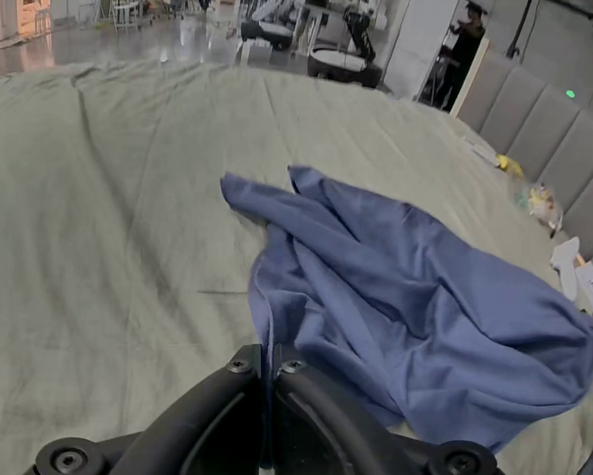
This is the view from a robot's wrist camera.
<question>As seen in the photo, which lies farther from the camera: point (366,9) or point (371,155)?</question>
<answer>point (366,9)</answer>
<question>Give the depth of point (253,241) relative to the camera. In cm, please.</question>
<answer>about 29.0 cm</answer>
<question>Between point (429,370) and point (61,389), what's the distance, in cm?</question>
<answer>about 29.3 cm</answer>
